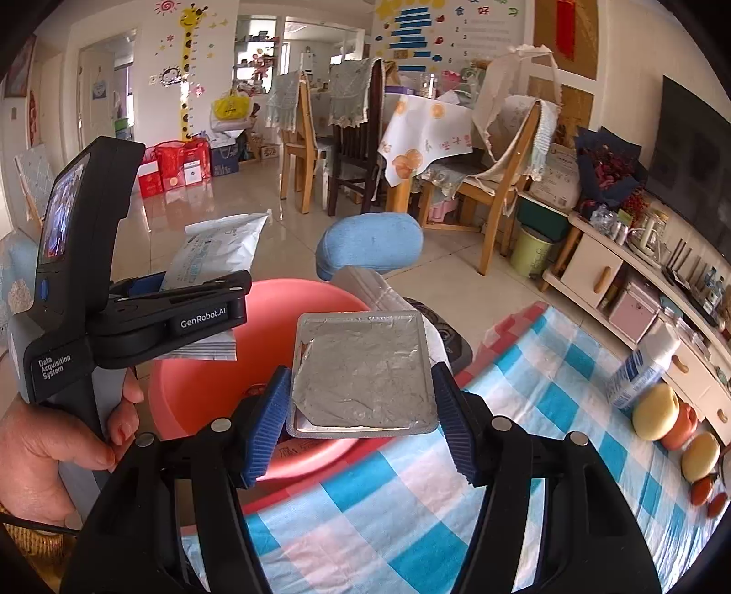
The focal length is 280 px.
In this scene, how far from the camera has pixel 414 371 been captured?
4.65 inches

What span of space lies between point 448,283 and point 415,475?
1132mm

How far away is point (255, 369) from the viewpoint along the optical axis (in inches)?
13.94

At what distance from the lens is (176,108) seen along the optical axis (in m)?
1.914

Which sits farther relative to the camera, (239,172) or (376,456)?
(239,172)

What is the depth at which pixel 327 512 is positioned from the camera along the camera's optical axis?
0.169 m

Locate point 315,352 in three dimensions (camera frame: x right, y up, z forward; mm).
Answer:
(-20, -24, 122)

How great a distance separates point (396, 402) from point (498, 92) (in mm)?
1269

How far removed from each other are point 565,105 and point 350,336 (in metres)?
1.764

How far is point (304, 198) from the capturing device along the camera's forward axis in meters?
1.642

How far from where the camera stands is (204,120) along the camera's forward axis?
2182 mm

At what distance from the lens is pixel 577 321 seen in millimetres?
1079

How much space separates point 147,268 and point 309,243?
0.918m

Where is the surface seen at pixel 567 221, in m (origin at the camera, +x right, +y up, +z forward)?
(1.007, 0.376, 1.061)

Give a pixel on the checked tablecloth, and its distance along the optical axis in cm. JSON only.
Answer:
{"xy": [525, 388], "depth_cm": 27.9}

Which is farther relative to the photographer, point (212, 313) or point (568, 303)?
point (568, 303)

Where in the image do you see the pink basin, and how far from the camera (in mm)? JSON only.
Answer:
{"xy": [205, 392], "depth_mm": 275}

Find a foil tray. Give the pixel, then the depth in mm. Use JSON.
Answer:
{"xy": [363, 370], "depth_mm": 117}

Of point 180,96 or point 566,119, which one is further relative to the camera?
point 180,96

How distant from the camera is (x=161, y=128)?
1946 mm
